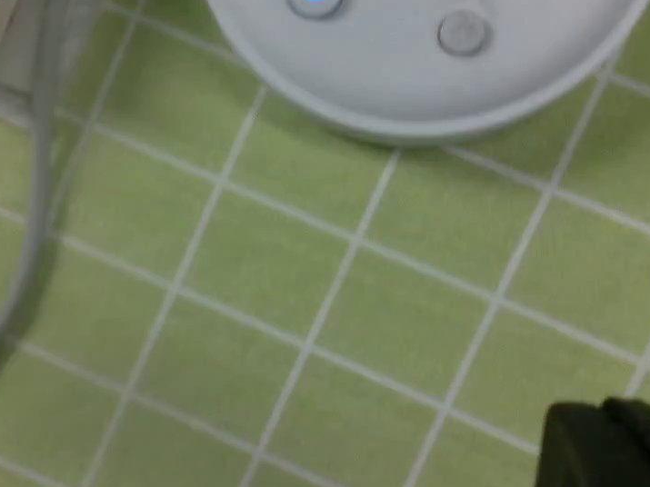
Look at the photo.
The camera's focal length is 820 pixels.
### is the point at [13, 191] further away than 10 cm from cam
yep

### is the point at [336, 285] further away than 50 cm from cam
nope

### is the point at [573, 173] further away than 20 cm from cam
yep

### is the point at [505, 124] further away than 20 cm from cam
yep

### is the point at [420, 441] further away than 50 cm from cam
nope

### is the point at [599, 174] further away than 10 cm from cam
yep

